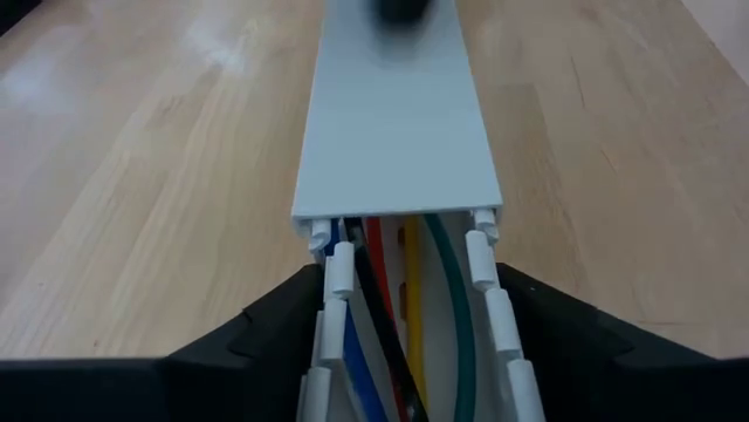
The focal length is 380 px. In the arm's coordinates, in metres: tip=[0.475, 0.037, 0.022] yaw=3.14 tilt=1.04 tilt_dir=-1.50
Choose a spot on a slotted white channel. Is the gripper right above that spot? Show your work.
Slotted white channel: at (502, 324)
Where the gripper would land: (412, 280)
Error right in the picture ≈ 0.019 m
Error up in the picture ≈ -0.022 m
Picture right, in the arm's axes = (cos(yaw), sin(yaw)) = (cos(3.14), sin(3.14)) = (-1.000, 0.002)
Picture up, in the arm's axes = (-sin(yaw), cos(yaw)) = (-0.002, -1.000)
Move = error right × picture right + error up × picture up = 0.019 × (-1.000, 0.002) + (-0.022) × (-0.002, -1.000) = (-0.019, 0.022) m
Target = tip + move = (0.475, 0.037) + (-0.019, 0.022) = (0.456, 0.059) m
Distance to move = √((-0.019)² + 0.022²) = 0.029 m
Lined up (within 0.02 m)? 0.029 ≥ 0.02, so no
